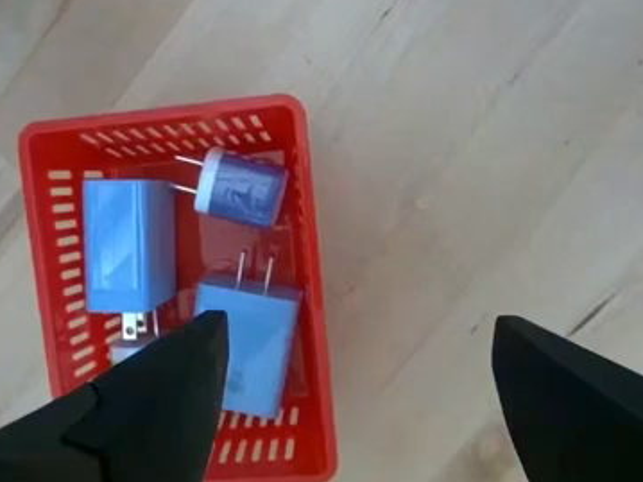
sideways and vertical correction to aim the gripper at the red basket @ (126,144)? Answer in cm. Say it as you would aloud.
left: nine centimetres, then up: one centimetre
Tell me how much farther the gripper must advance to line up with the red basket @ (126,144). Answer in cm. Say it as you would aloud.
fifteen centimetres
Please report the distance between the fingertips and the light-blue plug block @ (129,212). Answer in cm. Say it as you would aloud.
fifteen centimetres
